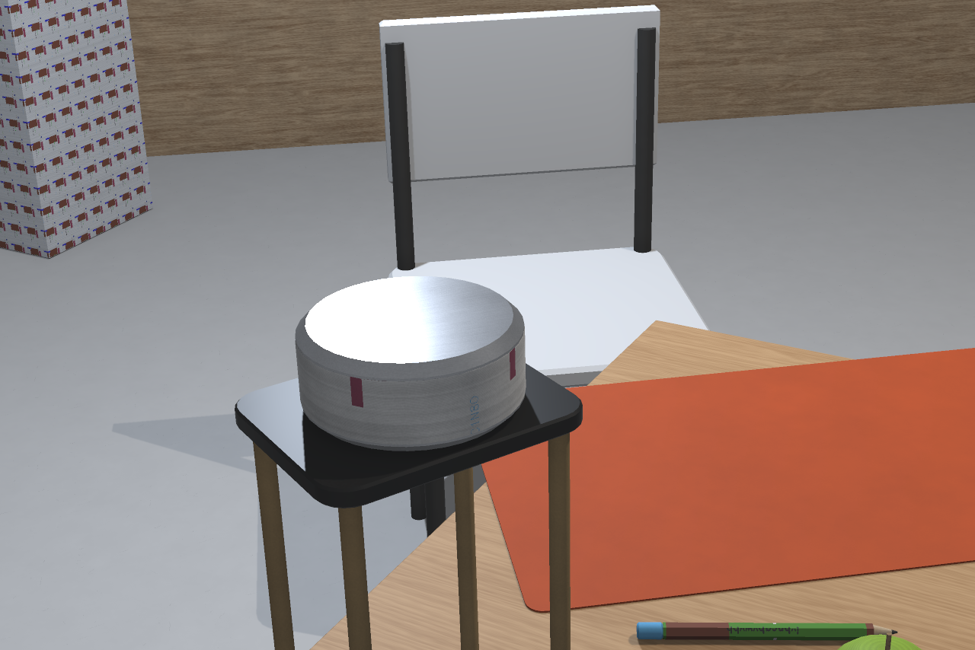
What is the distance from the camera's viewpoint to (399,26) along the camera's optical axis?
2219mm

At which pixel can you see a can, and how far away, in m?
(411, 362), 0.524 m

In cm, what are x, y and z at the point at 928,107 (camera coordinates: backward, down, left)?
(-460.7, -66.3, -134.4)

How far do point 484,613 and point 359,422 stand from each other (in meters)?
0.381

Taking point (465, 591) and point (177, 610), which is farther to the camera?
point (177, 610)

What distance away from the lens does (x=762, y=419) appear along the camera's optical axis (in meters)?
1.089

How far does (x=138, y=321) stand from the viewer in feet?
10.927

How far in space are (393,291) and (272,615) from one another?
146 mm

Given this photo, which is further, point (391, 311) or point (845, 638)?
point (845, 638)

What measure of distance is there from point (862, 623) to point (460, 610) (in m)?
0.290

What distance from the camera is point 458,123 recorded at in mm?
2293

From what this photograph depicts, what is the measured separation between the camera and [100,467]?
2752mm

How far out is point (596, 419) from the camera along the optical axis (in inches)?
43.14

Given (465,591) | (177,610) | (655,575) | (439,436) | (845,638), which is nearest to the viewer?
(439,436)

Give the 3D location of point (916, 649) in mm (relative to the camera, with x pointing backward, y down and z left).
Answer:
(-757, 163, -215)

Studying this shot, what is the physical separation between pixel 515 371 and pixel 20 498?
7.516ft

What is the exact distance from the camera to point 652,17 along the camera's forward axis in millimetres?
2264

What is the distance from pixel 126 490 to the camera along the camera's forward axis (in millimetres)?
2676
